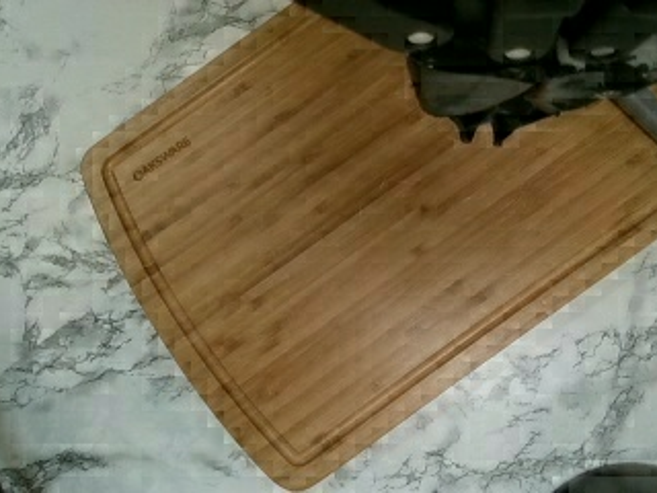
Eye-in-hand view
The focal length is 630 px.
Along the camera's viewing axis, pixel x=72, y=350 is 0.488 m out.
The scene depth at pixel x=173, y=48 is 0.520 m.
Out of pixel x=604, y=335 and pixel x=122, y=93, the one further from the camera is pixel x=122, y=93.
From the lens, pixel x=343, y=169 is about 0.457 m away.
The Euclidean distance from pixel x=263, y=282 to pixel x=72, y=350 measures 0.156 m.
As the crow flies, pixel x=604, y=335 to pixel x=343, y=169 is 0.218 m.
Pixel x=263, y=282 appears at a camera distance of 0.455 m.
Looking through the camera, pixel x=11, y=226 is about 0.515 m away.
